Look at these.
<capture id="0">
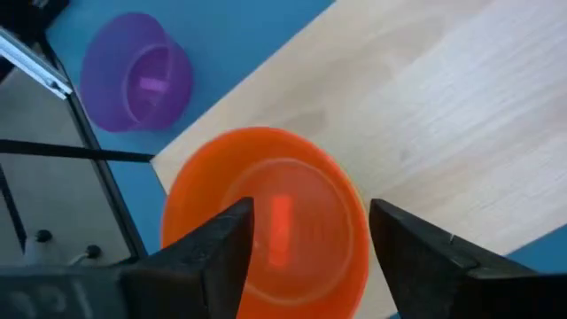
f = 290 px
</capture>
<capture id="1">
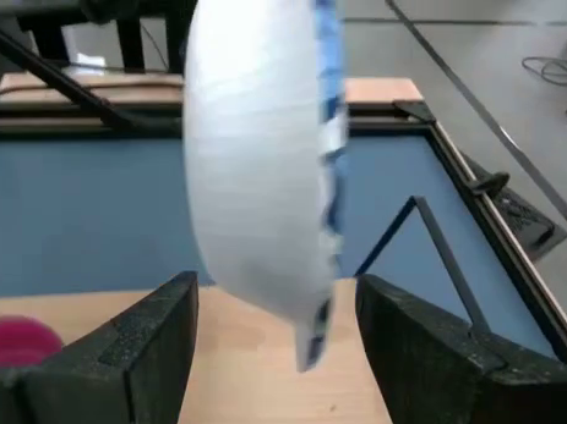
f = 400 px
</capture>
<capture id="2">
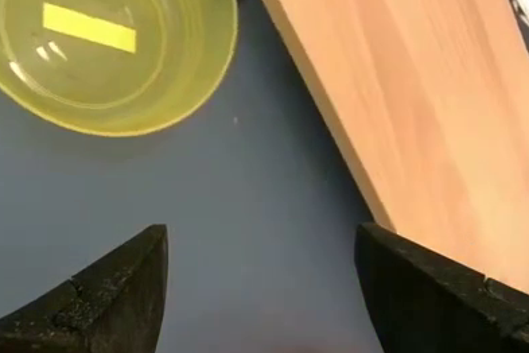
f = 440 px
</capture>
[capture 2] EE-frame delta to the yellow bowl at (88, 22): Left by 7.9 cm, up by 4.9 cm and forward by 13.6 cm.
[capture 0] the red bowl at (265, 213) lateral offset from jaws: Left by 2.5 cm.
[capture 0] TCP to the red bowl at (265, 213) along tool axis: 7.0 cm.
